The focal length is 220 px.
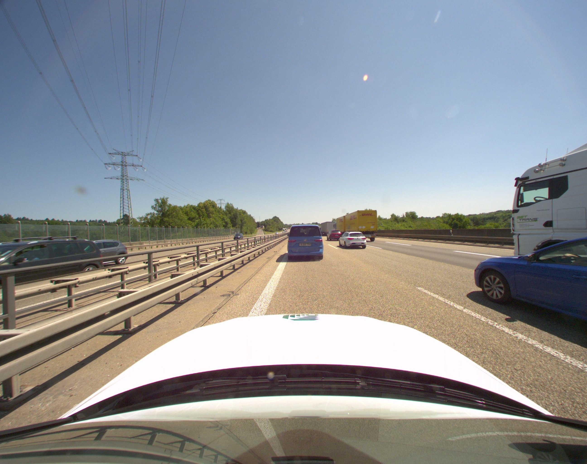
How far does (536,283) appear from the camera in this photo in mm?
3735

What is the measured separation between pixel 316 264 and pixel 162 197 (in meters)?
83.5

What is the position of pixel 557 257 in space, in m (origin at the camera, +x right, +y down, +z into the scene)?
(4.30, 0.44, 3.63)

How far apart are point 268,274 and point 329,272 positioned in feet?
7.15

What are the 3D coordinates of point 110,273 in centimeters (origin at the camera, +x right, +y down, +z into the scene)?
(-456, 103, 536)

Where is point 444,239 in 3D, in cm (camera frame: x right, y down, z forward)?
(1683, 103, 2517)

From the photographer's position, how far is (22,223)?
19.2 meters

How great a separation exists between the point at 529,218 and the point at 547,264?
15.8 feet

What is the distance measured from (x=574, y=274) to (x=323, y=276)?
5230 millimetres

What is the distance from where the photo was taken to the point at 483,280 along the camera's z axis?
4.80 metres

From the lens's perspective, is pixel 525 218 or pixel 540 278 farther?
pixel 525 218

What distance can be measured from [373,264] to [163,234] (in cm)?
3990

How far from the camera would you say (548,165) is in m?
6.44

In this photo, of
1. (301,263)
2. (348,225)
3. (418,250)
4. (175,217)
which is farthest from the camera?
(175,217)

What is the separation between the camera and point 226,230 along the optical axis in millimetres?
72978

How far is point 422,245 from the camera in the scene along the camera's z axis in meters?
20.7

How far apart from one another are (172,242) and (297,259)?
35498 mm

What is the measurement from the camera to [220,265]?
6.29 m

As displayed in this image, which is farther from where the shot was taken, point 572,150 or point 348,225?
point 348,225

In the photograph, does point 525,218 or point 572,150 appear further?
point 525,218

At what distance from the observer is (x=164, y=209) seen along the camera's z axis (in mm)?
76170

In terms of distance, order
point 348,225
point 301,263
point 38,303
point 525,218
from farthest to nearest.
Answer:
point 348,225
point 301,263
point 525,218
point 38,303

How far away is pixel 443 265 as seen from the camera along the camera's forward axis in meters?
9.12
